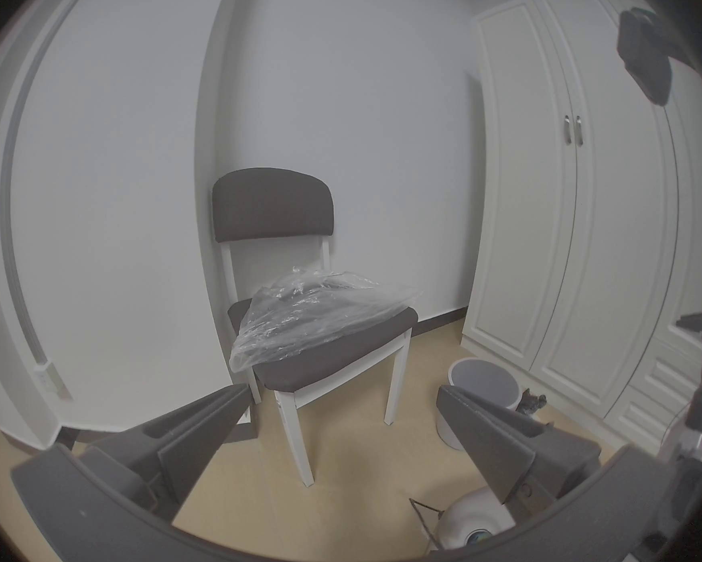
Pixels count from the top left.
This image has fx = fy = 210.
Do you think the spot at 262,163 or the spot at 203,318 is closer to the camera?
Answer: The spot at 203,318
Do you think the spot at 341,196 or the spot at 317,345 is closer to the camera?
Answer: The spot at 317,345
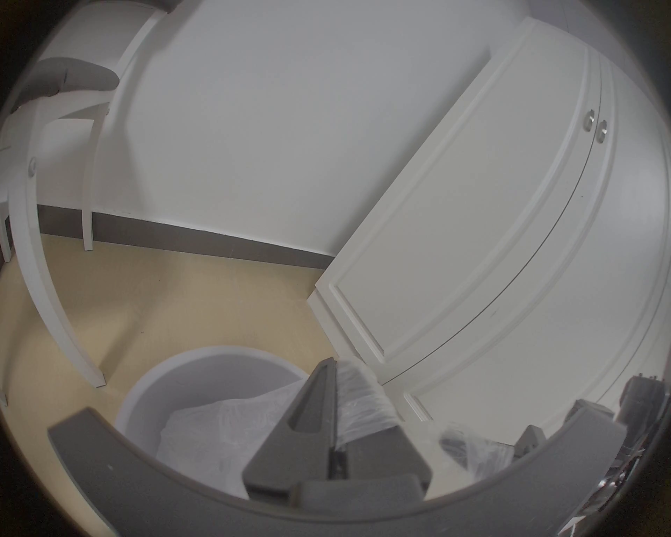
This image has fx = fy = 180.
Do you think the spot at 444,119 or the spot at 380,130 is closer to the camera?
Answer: The spot at 444,119
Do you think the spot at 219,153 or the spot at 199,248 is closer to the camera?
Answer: The spot at 219,153
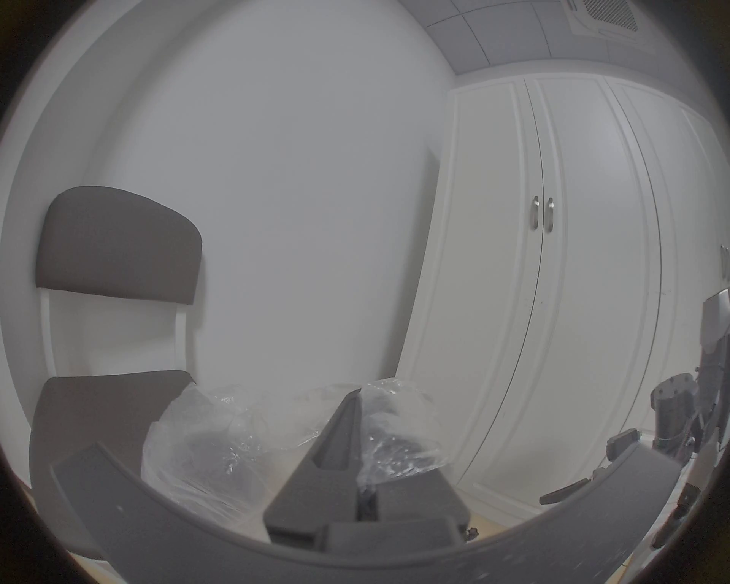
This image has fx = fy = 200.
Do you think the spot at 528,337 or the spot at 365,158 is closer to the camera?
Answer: The spot at 528,337
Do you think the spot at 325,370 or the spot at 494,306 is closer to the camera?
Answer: The spot at 494,306
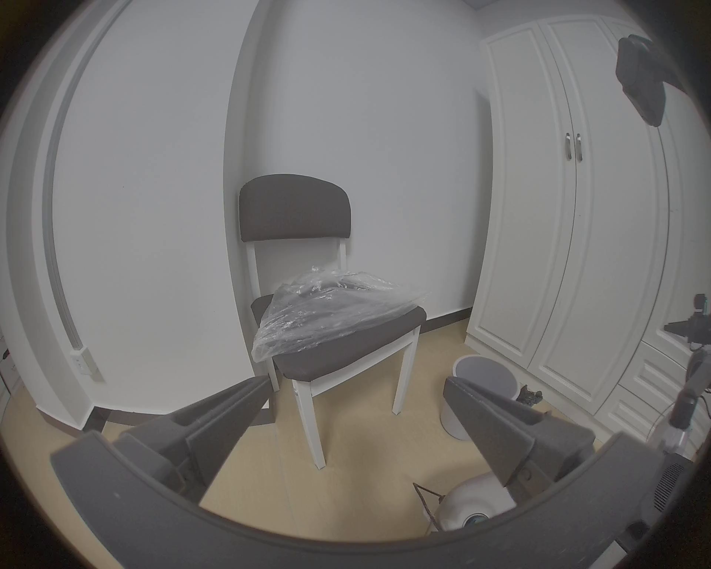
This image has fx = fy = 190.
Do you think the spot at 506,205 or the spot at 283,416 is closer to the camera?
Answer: The spot at 283,416
